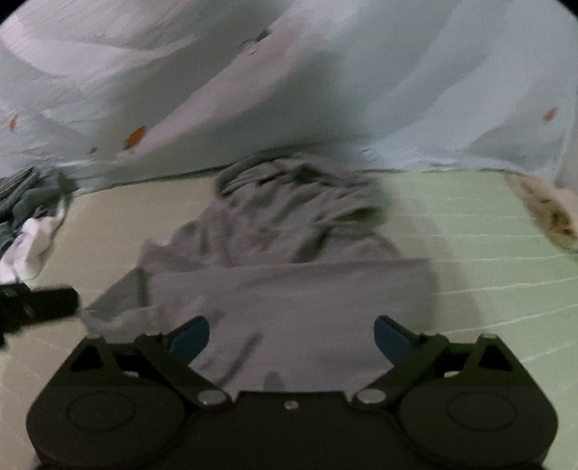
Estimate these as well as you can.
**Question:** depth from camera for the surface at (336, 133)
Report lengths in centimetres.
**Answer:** 43.0 cm

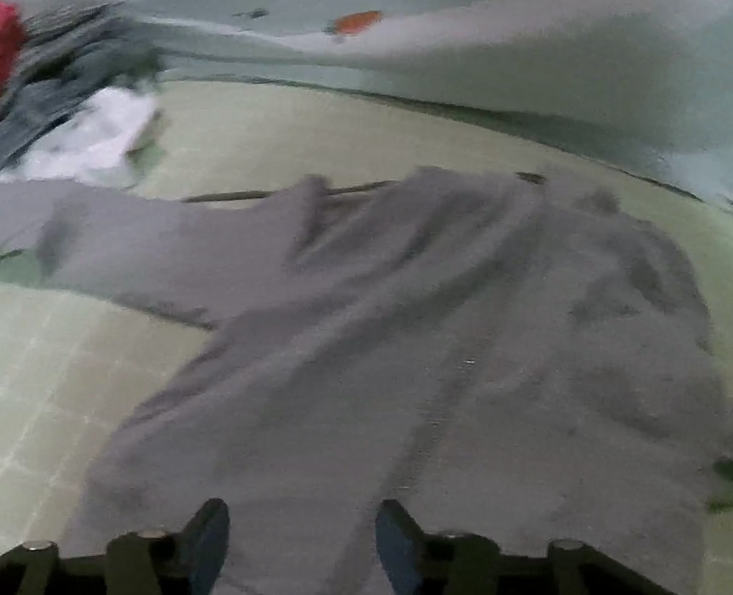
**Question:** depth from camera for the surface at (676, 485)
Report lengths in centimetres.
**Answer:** 29.4 cm

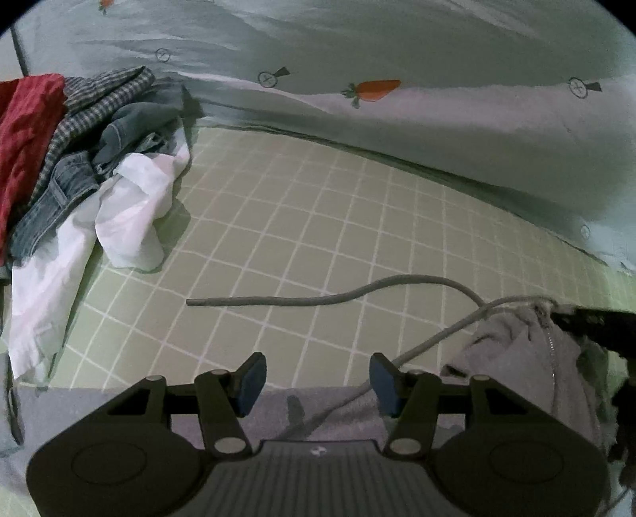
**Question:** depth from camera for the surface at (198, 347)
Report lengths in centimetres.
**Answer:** 22.5 cm

